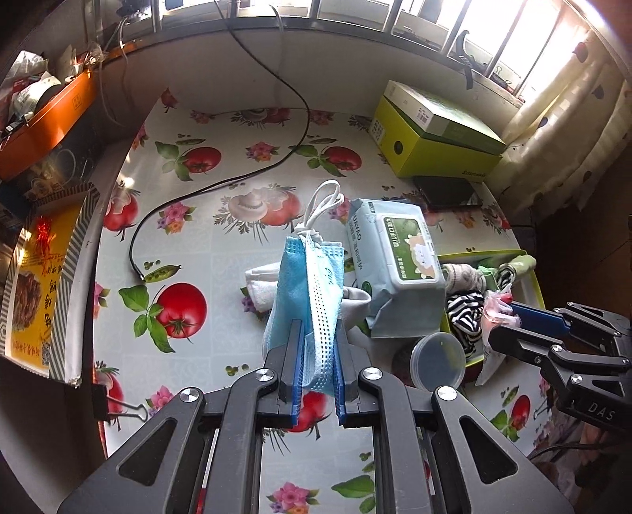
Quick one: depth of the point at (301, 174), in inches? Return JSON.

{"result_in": 15}

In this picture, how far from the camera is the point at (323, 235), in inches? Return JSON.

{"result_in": 13}

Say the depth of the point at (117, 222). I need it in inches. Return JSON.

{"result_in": 10}

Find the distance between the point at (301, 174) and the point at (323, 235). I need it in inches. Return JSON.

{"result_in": 5}

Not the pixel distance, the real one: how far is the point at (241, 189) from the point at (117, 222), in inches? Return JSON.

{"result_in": 8}

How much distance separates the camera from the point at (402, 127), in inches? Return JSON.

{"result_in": 14}

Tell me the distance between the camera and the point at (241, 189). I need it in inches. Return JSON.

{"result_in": 13}

